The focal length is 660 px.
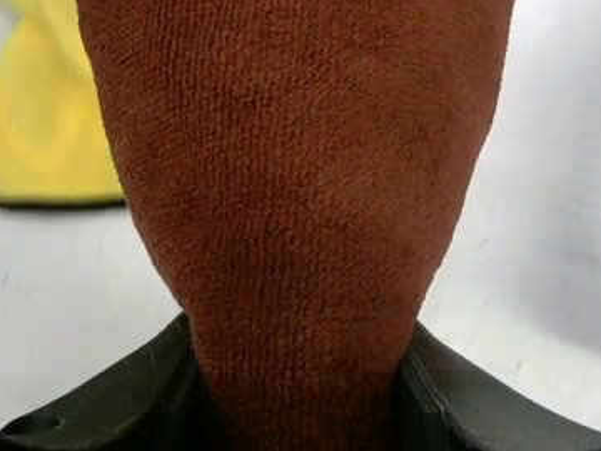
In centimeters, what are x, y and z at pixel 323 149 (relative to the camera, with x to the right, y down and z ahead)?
(0.3, -1.1, 9.8)

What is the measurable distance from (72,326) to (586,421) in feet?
1.026

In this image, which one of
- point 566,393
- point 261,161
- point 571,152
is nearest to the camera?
point 261,161

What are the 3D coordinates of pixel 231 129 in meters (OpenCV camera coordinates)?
(-0.010, -0.014, 0.099)

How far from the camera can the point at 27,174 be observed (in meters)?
0.437

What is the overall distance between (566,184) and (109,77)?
34.5cm

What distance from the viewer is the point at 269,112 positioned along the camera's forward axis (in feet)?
0.322

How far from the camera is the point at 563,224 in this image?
0.391 metres

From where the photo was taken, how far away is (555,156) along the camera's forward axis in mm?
401

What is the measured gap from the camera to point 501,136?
1.338 feet

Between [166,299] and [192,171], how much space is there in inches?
12.69

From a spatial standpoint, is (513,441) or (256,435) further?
(256,435)

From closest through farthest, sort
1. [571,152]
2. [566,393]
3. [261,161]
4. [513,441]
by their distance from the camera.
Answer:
[513,441] < [261,161] < [566,393] < [571,152]

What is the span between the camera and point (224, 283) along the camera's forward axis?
0.101m

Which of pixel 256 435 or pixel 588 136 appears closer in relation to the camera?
pixel 256 435

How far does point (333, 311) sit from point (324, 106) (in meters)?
0.031

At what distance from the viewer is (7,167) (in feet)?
1.438

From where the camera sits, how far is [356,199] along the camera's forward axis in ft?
0.325

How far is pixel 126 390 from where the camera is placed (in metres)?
0.087

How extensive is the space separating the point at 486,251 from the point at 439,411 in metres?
0.327

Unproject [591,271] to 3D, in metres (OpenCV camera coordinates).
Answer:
(0.171, 0.027, 0.384)

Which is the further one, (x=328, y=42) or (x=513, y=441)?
(x=328, y=42)

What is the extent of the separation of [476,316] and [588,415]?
82 mm
